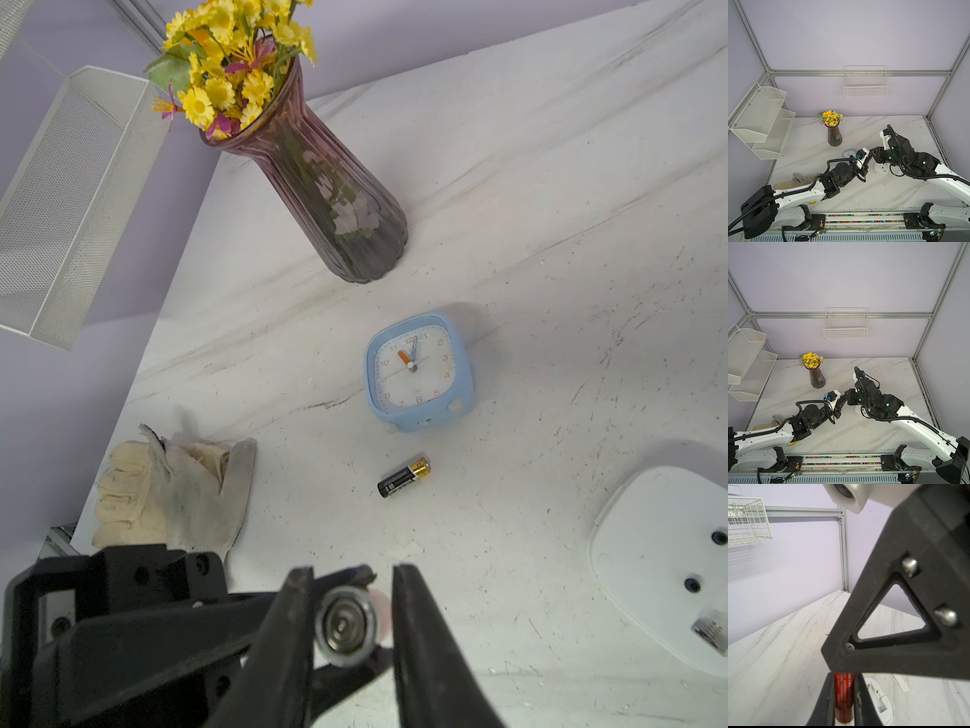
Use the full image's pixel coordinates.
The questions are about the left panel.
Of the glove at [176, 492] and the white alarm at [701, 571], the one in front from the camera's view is the white alarm.
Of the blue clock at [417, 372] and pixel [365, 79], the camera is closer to the blue clock at [417, 372].
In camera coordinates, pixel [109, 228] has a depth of 19.1 in.
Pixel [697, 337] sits 12.1 in from the camera.
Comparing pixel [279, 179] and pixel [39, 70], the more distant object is pixel [39, 70].
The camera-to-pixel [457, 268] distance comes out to 16.5 in.
